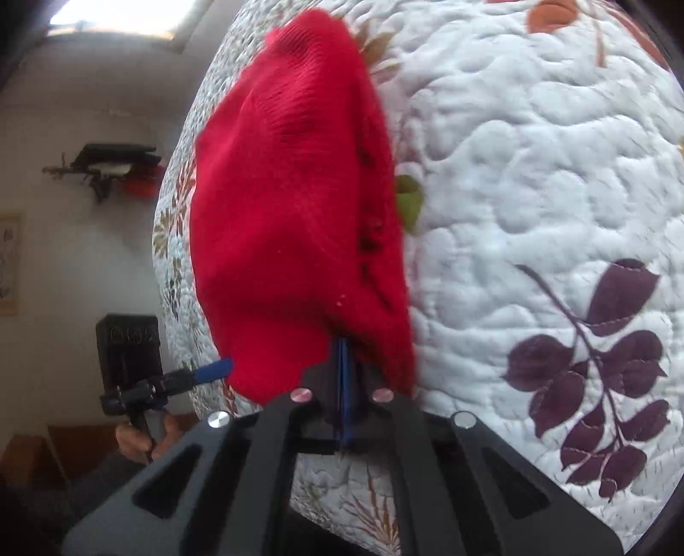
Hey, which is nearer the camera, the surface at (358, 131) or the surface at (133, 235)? surface at (358, 131)
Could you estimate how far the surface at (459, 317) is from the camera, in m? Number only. 0.089
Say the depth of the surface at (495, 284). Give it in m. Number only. 0.079
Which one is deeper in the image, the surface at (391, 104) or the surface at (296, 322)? surface at (296, 322)
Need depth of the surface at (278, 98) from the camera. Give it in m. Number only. 0.101
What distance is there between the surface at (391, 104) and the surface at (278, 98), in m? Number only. 0.054
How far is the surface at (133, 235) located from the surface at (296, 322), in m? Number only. 2.380
